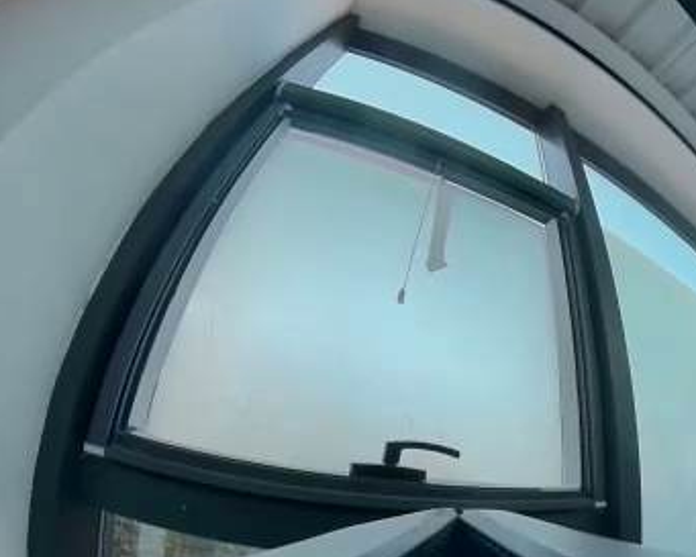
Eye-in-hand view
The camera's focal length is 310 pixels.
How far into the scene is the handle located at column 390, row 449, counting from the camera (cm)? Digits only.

40.7

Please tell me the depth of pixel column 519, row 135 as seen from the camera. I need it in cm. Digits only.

112.3

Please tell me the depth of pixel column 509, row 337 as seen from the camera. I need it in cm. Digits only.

57.4

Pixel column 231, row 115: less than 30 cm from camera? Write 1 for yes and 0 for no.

0

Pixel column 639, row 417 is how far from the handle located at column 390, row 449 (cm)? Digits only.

68.1

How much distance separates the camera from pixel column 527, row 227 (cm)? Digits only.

77.6

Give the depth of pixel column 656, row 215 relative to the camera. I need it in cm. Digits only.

115.2

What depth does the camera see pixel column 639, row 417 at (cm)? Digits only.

48.7

